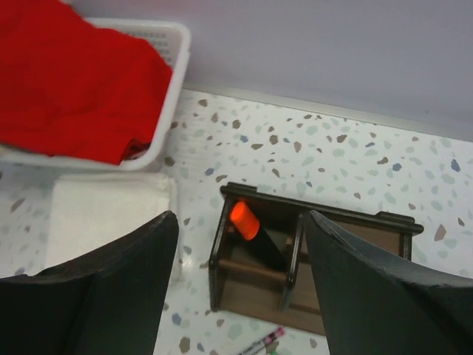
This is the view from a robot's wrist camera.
How far from the tips of my gripper is the orange-capped black marker seen at (255, 233)? [inches] Return JSON.
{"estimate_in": 6}
